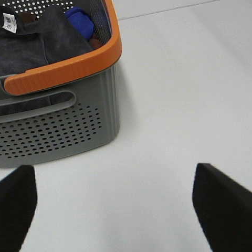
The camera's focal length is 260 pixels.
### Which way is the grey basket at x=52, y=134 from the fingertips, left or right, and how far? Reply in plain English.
To line the gripper up with the grey basket at x=52, y=134, it needs to move 3.3 in left.

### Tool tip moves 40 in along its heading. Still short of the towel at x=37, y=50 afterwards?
no

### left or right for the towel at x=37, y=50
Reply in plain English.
Measured against the claw, the towel at x=37, y=50 lies left.

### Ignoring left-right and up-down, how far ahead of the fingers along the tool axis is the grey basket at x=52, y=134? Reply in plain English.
Along the gripper's pointing direction, the grey basket at x=52, y=134 lies ahead of the fingertips by 9.3 in.

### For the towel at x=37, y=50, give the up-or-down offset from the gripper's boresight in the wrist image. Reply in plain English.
In tool coordinates, the vertical delta from the gripper's pointing axis to the towel at x=37, y=50 is 0.5 in up.

